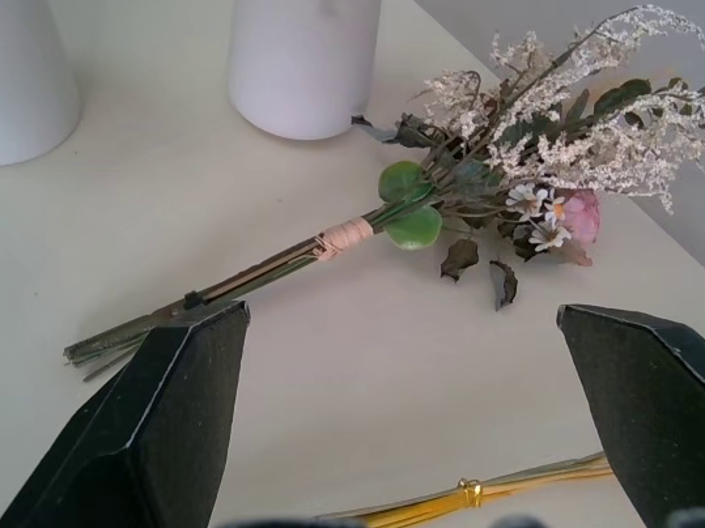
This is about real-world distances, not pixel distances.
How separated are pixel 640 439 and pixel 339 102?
243 mm

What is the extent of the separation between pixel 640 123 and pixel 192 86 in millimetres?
240

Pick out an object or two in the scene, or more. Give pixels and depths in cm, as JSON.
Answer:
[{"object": "bushy bouquet", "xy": [474, 203], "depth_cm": 25.8}, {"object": "wheat stems", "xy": [500, 489], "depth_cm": 21.5}]

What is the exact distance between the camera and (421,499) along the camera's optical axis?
0.207m

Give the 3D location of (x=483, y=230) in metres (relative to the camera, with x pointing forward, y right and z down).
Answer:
(0.289, 0.073, -0.019)

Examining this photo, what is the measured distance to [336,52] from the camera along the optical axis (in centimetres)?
25.6

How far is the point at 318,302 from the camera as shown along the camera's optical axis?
9.71 inches

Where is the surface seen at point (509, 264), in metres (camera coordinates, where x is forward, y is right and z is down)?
(0.283, 0.086, 0.000)

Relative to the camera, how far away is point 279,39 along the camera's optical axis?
243 mm

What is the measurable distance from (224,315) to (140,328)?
0.463 feet

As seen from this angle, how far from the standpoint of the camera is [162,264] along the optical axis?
0.241 m

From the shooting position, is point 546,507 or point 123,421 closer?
point 123,421

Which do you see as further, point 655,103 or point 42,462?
point 655,103

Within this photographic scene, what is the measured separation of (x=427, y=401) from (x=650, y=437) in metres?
0.162

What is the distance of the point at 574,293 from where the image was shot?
11.13 inches

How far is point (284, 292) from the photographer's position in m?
0.245

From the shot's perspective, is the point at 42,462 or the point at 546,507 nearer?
the point at 42,462

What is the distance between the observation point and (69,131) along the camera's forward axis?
27.2 centimetres
